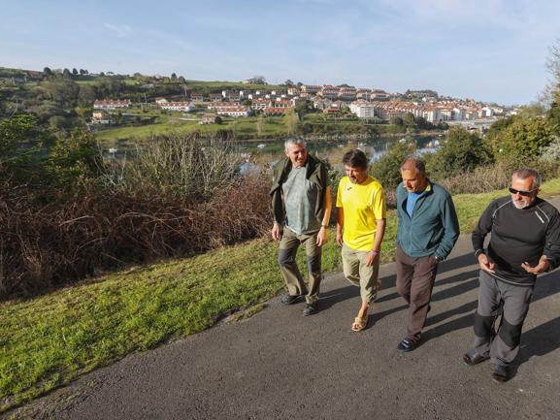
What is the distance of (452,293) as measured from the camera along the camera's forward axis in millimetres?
3971

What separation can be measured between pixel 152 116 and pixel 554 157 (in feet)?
219

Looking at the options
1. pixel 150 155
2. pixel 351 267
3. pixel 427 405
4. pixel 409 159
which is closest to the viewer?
pixel 427 405

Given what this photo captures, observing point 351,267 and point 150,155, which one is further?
point 150,155

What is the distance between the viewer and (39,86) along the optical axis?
70.3 meters

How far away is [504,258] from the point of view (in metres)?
2.44

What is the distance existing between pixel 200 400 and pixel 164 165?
21.7 feet

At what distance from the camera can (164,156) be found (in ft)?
27.9

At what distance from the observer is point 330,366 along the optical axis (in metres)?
2.79

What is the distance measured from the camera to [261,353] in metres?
3.00

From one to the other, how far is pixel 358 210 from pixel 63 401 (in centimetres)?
275

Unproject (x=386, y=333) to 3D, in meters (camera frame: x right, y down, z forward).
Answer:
(1.03, 1.19, 3.20)

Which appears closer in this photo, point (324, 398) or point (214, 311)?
point (324, 398)

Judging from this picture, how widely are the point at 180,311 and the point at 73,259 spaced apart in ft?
9.53

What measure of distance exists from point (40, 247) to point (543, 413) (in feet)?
20.7

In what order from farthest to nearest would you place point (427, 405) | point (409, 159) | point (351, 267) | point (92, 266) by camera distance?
point (92, 266) > point (351, 267) > point (409, 159) > point (427, 405)

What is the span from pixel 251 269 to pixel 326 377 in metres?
2.46

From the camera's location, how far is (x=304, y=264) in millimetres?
5036

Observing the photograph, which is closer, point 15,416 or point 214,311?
point 15,416

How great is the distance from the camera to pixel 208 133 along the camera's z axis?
10802mm

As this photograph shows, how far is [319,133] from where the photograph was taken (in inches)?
2801

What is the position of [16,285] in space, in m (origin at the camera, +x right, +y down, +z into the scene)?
(-3.78, 1.09, 5.01)

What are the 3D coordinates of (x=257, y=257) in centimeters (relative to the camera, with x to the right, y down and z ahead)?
(-36, 77, 549)
